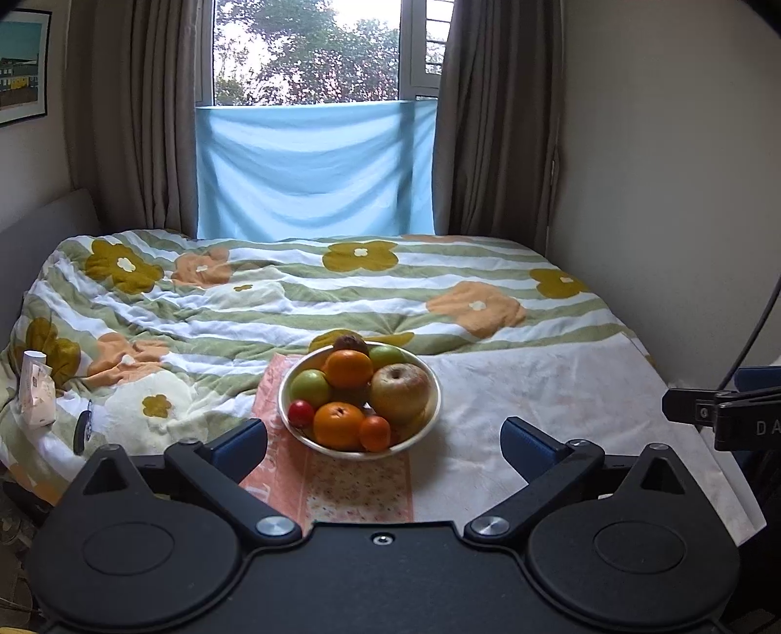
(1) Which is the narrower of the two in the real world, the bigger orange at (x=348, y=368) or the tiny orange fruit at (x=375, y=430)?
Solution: tiny orange fruit
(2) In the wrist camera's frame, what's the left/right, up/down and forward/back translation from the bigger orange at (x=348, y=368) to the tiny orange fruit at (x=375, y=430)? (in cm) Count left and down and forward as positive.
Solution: [-3.3, 5.9, -5.9]
